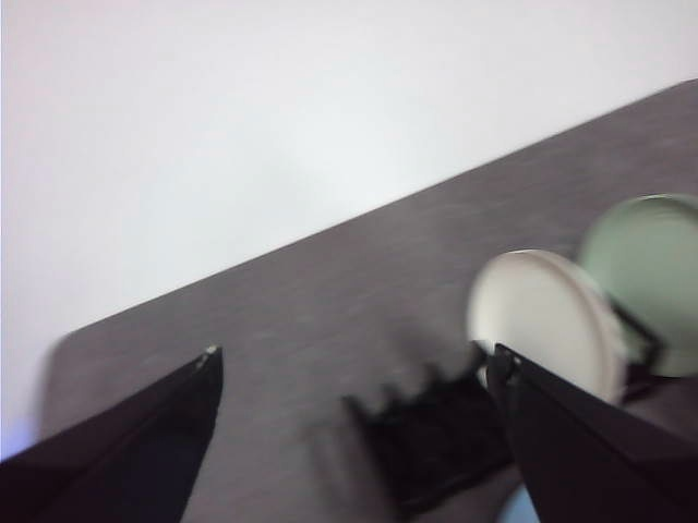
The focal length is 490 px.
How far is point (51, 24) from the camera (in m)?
0.647
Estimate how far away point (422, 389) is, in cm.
64.0
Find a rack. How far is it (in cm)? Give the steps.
Position in the image: (437, 435)
Endpoints: (415, 395), (461, 492)
Apparent size = sqrt((461 - 415)^2 + (492 - 395)^2) = 107 px
Real size: about 12.8 cm
Distance from the camera = focal length * real size / apparent size = 490 * 12.8 / 107 = 58.6 cm
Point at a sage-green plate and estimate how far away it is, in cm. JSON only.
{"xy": [650, 278], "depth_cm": 56.8}
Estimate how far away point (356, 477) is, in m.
0.572
